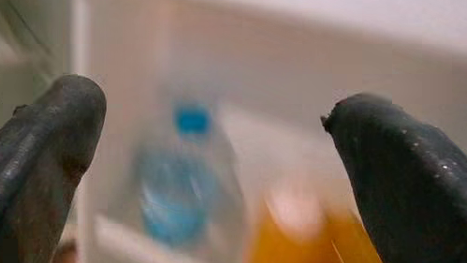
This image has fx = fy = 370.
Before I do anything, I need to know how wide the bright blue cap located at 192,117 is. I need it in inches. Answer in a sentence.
The width across the bright blue cap located at 192,117 works out to 1.1 inches.

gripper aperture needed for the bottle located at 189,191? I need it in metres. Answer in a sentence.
From the image, the width of the bottle located at 189,191 is estimated at 0.077 metres.

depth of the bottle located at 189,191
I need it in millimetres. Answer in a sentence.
The camera is separated from the bottle located at 189,191 by 293 millimetres.

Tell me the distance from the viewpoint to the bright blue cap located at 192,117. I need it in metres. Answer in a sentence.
Relative to the camera, the bright blue cap located at 192,117 sits at a depth of 0.282 metres.

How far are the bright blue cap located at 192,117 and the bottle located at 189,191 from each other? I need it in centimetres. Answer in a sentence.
The actual distance between the bright blue cap located at 192,117 and the bottle located at 189,191 is close to 6.0 centimetres.

